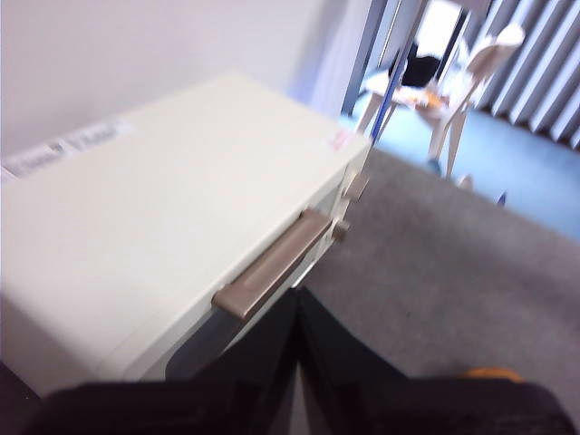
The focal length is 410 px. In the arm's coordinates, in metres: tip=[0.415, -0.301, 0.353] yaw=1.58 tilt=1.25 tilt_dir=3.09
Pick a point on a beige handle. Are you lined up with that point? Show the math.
Beige handle: pixel (272, 271)
Spot straight below the gripper: below the image
Offset right in the image ≈ 0.001 m
Offset up in the image ≈ 0.140 m
Image right, in the arm's axes = (cos(yaw), sin(yaw)) = (cos(1.58), sin(1.58)) = (-0.009, 1.000)
Image up, in the arm's axes = (-sin(yaw), cos(yaw)) = (-1.000, -0.009)
Move = offset right × image right + offset up × image up = 0.001 × (-0.009, 1.000) + 0.140 × (-1.000, -0.009) = (-0.140, 0.000) m
New position = tip + move = (0.415, -0.301) + (-0.140, 0.000) = (0.275, -0.301) m
Distance to move = √((-0.140)² + 0.000²) = 0.140 m
Lined up (within 0.02 m)? 0.140 ≥ 0.02, so no
